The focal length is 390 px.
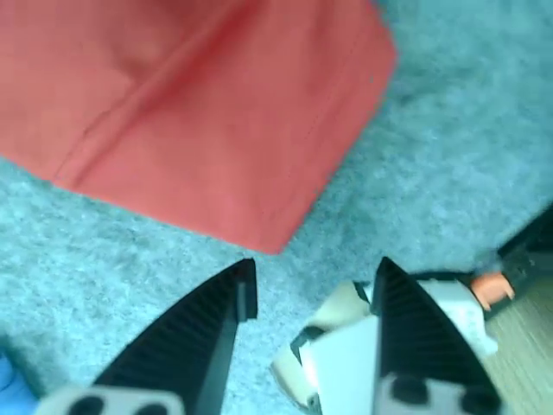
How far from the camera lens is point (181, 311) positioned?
106 mm

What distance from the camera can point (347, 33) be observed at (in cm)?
13.5

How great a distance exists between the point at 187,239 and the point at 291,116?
76mm

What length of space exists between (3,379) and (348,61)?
22.0 cm

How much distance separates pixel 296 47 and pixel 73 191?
102 millimetres

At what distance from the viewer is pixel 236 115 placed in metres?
0.15

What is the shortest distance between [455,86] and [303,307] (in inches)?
5.09

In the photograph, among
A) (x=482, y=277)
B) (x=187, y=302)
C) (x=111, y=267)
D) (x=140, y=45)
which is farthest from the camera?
(x=482, y=277)

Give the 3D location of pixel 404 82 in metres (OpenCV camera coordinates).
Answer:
(0.051, -0.049, 0.153)

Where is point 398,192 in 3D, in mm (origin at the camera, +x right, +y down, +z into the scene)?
(57, -7, 180)

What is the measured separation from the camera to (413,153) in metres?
0.17

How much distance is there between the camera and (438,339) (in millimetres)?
91

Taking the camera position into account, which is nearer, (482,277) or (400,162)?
(400,162)

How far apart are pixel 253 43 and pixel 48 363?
20.3 centimetres

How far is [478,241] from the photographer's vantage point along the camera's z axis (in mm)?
200

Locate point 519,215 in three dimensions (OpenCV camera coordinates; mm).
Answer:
(121, 4, 194)

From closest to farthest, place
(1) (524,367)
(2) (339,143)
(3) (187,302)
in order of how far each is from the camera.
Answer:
1. (3) (187,302)
2. (2) (339,143)
3. (1) (524,367)

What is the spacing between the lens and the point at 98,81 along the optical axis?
5.46 inches

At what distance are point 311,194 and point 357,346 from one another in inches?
3.97

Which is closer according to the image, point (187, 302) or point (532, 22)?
point (187, 302)

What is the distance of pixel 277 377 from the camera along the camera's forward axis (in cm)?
24.2

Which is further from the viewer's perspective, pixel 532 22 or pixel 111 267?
pixel 111 267

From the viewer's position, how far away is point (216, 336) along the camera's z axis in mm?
97
